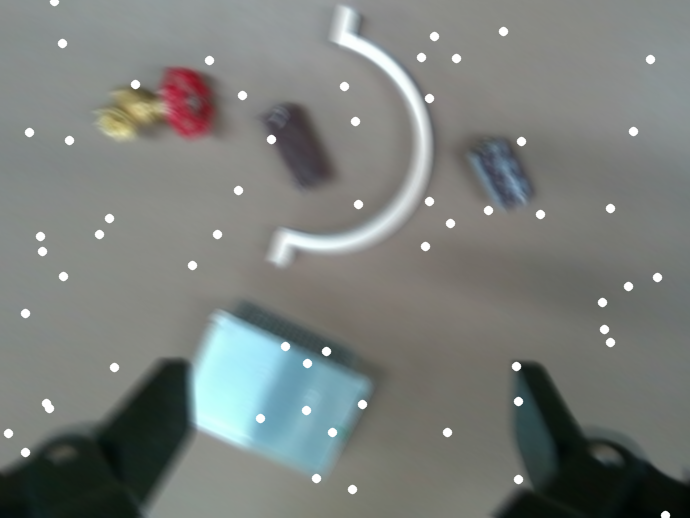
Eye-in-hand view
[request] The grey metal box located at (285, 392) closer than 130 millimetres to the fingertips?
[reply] Nope.
